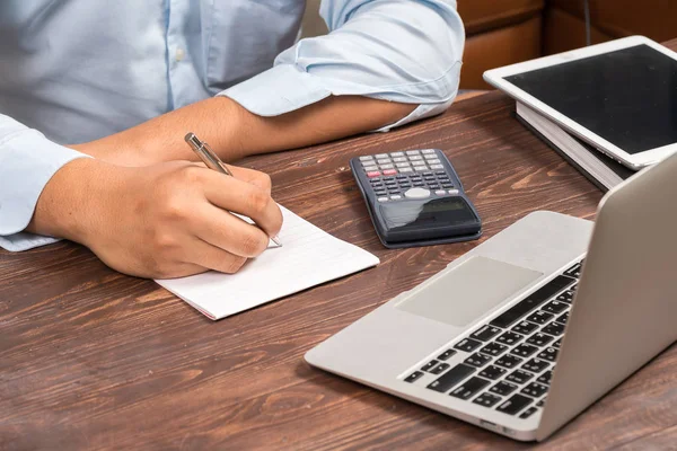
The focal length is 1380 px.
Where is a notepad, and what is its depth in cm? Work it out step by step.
Pixel: (273, 272)
Edge pixels: (183, 299), (375, 256)
Apparent size = sqrt((375 - 183)^2 + (299 - 256)^2) = 197 px
Actual size ≈ 16.5 cm
Depth = focal length * actual size / apparent size = 1380 * 16.5 / 197 = 115.6 cm
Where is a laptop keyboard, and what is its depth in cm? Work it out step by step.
Pixel: (508, 353)
Edge pixels: (454, 396), (582, 261)
Apparent size = sqrt((582 - 454)^2 + (396 - 261)^2) = 186 px
Actual size ≈ 13.5 cm
Depth = focal length * actual size / apparent size = 1380 * 13.5 / 186 = 100.2 cm
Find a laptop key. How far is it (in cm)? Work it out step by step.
Pixel: (532, 301)
Edge pixels: (492, 325), (569, 277)
Apparent size = sqrt((569 - 492)^2 + (325 - 277)^2) = 91 px
Actual size ≈ 6.9 cm
Depth = focal length * actual size / apparent size = 1380 * 6.9 / 91 = 104.6 cm
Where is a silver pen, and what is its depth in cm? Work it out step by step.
Pixel: (212, 161)
Edge pixels: (188, 133), (281, 245)
Apparent size = sqrt((281 - 188)^2 + (245 - 133)^2) = 146 px
Actual size ≈ 12.9 cm
Depth = focal length * actual size / apparent size = 1380 * 12.9 / 146 = 121.9 cm
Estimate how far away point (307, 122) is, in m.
1.393
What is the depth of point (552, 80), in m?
1.397
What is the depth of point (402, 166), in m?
1.289
